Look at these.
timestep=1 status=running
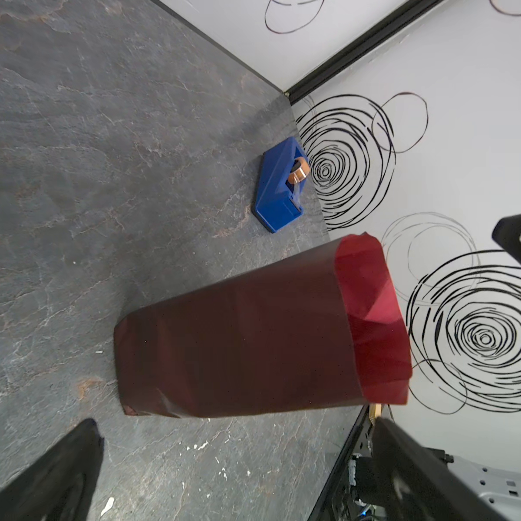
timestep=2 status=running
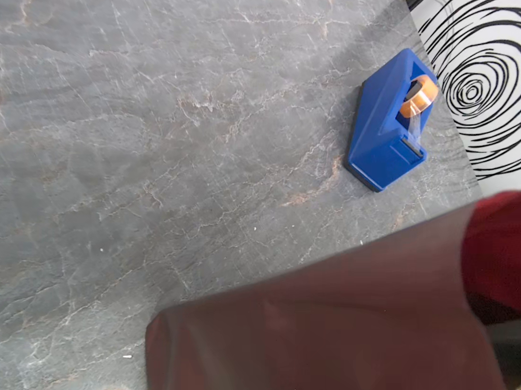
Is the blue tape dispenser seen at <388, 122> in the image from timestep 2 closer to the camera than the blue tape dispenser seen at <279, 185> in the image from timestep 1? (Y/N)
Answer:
Y
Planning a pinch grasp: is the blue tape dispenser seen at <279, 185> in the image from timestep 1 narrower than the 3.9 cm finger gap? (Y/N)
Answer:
N
